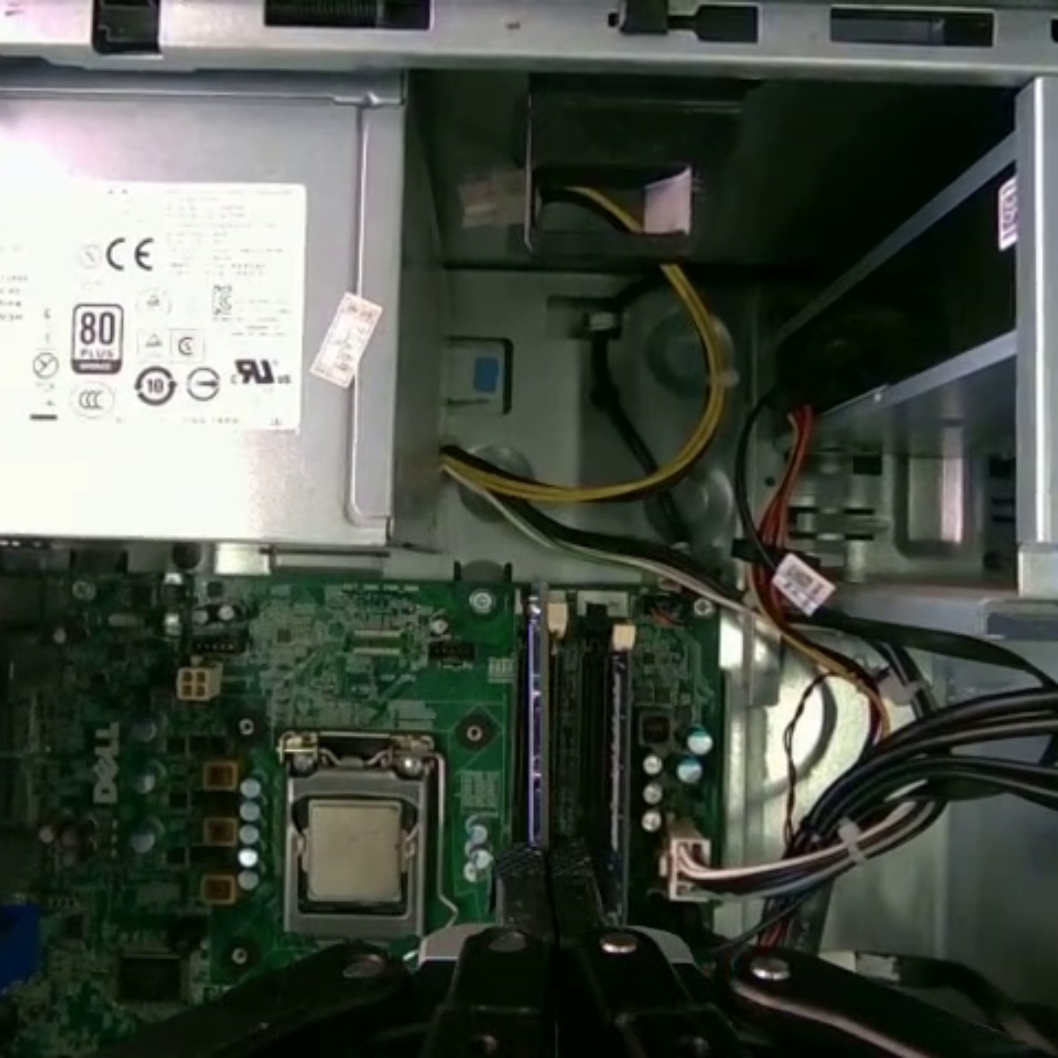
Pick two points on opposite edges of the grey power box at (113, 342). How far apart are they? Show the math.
Real size ≈ 7.9 cm
Endpoints: (112, 539), (115, 78)
Size in the image = √((115 - 112)² + (539 - 78)²) = 461 px
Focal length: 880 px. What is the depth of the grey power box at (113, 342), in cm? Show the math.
Depth = focal length × real size / size in the image = 880 × 7.9 / 461 = 15.1 cm
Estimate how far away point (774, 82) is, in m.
0.15
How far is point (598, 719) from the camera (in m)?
0.28
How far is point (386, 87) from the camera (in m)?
0.15
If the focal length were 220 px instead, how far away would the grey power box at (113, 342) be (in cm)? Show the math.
Depth = focal length × real size / size in the image = 220 × 7.9 / 461 = 3.8 cm
